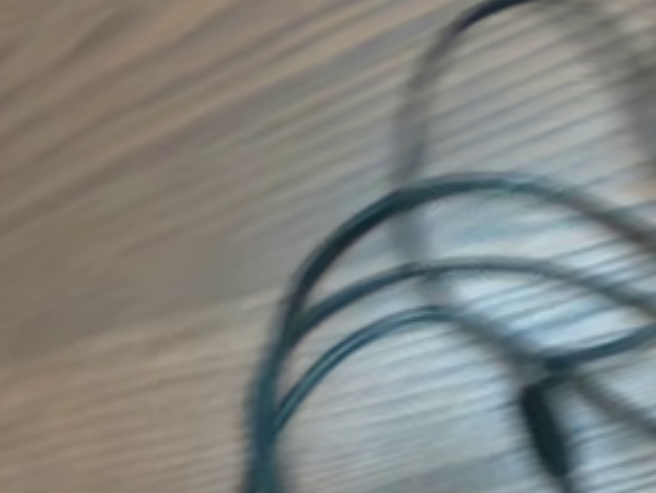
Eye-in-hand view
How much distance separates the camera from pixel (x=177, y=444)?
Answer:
0.279 metres or so.
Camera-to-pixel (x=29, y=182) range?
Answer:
It's about 0.313 metres away.
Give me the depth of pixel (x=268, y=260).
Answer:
Depth: 0.291 metres.
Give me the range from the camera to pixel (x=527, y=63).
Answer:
About 0.296 metres.
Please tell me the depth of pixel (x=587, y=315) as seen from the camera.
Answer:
Its depth is about 0.269 metres.
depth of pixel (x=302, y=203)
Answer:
Roughly 0.295 metres.
